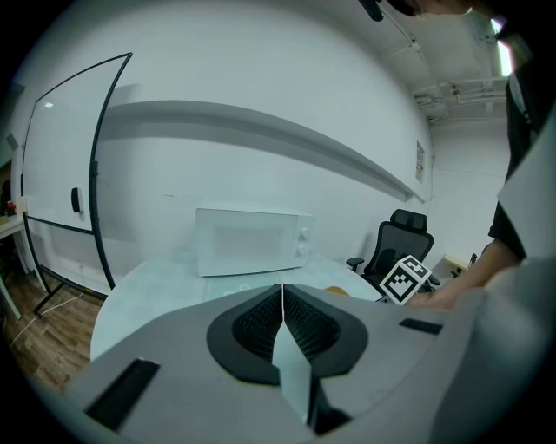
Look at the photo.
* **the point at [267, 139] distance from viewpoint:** 29.1 in
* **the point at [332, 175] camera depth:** 37.1 in
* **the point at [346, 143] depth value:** 29.4 in
